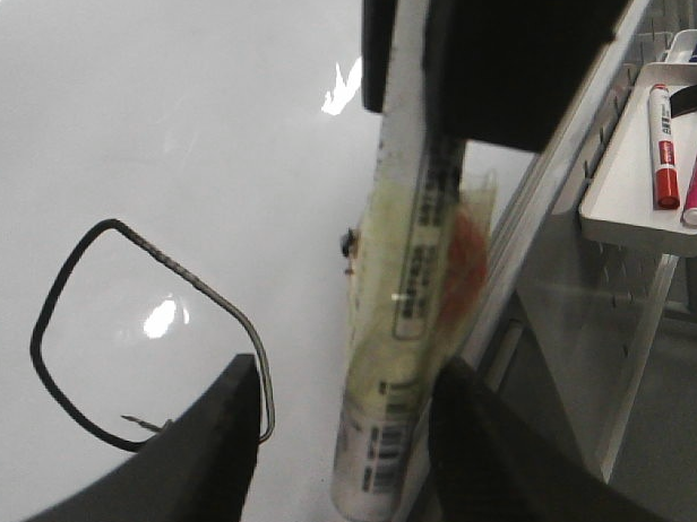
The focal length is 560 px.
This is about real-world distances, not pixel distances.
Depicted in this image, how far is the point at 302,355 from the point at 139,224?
0.075m

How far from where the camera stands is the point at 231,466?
0.086m

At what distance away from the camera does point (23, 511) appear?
165 mm

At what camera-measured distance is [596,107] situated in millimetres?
303

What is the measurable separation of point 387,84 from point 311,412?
143mm

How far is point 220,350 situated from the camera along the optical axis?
0.649 feet

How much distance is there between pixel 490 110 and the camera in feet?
0.276

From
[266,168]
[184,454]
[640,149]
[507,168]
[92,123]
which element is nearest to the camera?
[184,454]

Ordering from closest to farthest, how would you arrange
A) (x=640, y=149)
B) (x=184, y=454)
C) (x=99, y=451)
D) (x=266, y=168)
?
(x=184, y=454), (x=99, y=451), (x=266, y=168), (x=640, y=149)

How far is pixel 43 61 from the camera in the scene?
19.6 centimetres

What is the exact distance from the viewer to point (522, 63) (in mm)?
80

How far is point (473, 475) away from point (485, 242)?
0.044m

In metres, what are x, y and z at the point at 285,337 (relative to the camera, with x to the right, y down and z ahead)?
(-0.023, 0.028, 0.208)

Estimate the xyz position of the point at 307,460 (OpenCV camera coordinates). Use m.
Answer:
(-0.015, 0.070, 0.201)

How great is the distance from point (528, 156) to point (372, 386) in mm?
208

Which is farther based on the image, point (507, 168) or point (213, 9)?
point (507, 168)

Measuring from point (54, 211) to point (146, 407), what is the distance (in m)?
0.072

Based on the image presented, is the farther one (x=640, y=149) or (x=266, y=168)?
(x=640, y=149)

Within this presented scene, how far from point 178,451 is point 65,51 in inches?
7.03

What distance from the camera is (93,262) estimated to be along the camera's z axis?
0.188m

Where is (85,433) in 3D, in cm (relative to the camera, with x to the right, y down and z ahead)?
(-8.1, 5.3, 17.6)

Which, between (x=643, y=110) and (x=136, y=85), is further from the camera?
(x=643, y=110)

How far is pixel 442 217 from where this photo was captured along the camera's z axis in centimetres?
9.5
